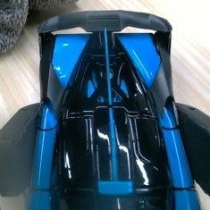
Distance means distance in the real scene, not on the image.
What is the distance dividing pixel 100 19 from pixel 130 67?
2.8cm

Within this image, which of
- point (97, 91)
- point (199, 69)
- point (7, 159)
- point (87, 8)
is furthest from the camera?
point (87, 8)

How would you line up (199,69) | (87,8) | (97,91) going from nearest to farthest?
1. (97,91)
2. (199,69)
3. (87,8)

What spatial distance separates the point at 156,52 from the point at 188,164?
51 millimetres

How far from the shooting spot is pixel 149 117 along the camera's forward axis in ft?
0.266

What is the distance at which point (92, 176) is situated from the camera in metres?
0.071

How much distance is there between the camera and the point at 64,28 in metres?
0.093

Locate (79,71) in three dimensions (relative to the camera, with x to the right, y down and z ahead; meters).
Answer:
(-0.012, -0.015, 0.088)

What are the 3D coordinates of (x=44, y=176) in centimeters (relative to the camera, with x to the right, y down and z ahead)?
(-2.2, 2.6, 6.8)

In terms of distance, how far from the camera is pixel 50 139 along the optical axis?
0.245 feet

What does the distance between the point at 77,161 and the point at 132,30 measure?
0.068m

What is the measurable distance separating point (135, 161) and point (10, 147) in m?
0.045

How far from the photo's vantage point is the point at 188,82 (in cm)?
12.8

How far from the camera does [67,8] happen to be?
0.155 meters

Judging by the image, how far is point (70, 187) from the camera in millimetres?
71

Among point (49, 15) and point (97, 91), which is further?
point (49, 15)

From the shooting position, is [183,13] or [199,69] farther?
[183,13]

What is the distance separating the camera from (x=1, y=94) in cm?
11.5

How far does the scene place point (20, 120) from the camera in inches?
2.96

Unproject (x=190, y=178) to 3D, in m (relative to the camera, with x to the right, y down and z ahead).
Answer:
(0.030, 0.026, 0.072)

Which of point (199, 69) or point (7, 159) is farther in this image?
point (199, 69)

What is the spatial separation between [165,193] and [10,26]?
131mm
